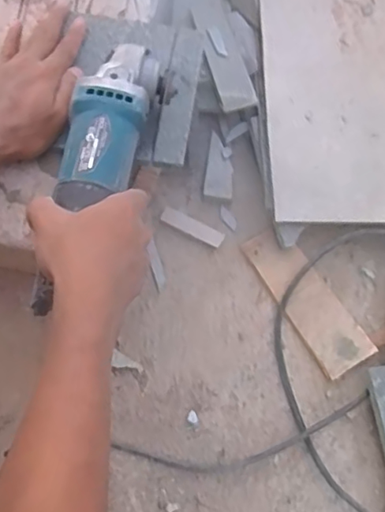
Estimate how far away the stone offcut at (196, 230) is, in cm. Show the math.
Edges: (161, 212), (222, 243)
True size ≈ 7.5 cm
Size in pixels = √((222 − 161)² + (243 − 212)²) = 68 px
Focal length ≈ 570 px
Distance from the camera = focal length × true size ÷ size in pixels = 570 × 7.5 ÷ 68 = 62.9 cm
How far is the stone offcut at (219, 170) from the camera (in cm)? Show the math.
Edges: (215, 130), (205, 197)
True size ≈ 7.5 cm
Size in pixels = √((215 − 205)² + (197 − 130)²) = 68 px
Distance from the camera = focal length × true size ÷ size in pixels = 570 × 7.5 ÷ 68 = 62.9 cm
